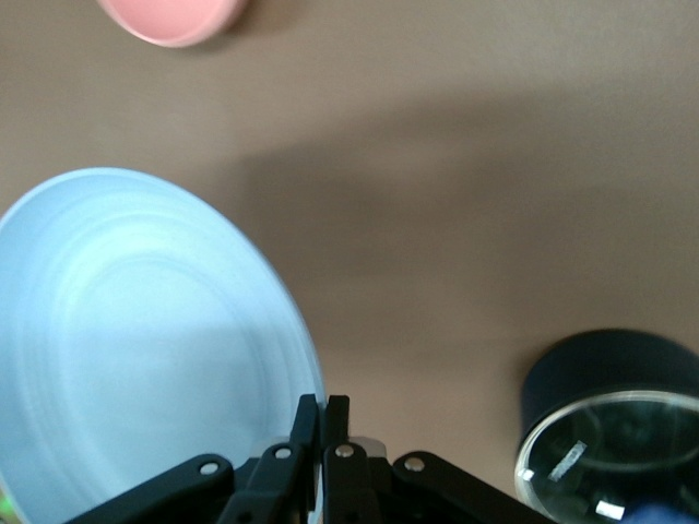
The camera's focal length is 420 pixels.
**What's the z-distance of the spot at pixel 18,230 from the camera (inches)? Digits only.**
7.3

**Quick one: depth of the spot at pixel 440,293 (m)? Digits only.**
0.400

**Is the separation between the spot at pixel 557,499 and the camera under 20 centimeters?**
no

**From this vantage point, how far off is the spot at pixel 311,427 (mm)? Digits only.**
134

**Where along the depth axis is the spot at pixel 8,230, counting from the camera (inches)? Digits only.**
7.2

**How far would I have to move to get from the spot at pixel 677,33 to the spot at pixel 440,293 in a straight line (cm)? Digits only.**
25.4

